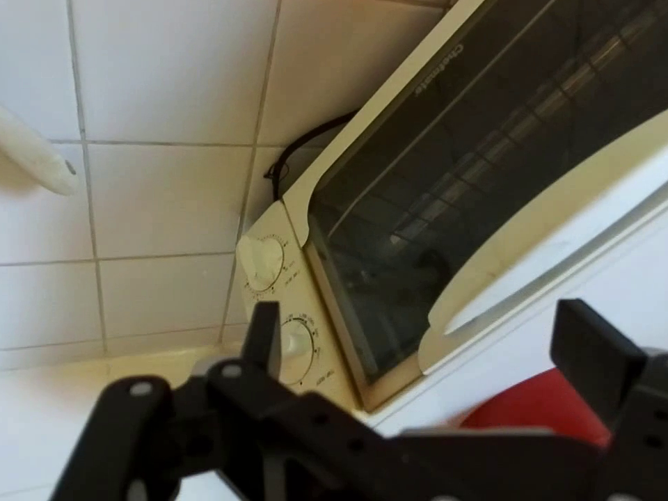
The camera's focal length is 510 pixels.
Q1. When you look at this picture and think about how far things are from the camera, which would you say is nearer, the handle @ (591,209) or the spot at pixel (305,128)?
A1. The handle @ (591,209)

Q2. For this photo, is the spot at pixel (124,351) or the spot at pixel (314,97) closer to the camera?
A2. The spot at pixel (314,97)

Q3. Say how much deeper the spot at pixel (99,56) sits than the spot at pixel (509,271). [centimetres]
A3. 6.6 cm

Q4. Guess how far the spot at pixel (607,396) is from the lens. [centimetres]
A4. 13.3 cm

Q5. What's the camera depth reading for the spot at pixel (98,440), in centimetres?
A5. 9.2 cm

Q6. Roughly how far is the handle @ (591,209) from the spot at pixel (305,128) in the actual scene, in centimetres?
A6. 22.1 cm

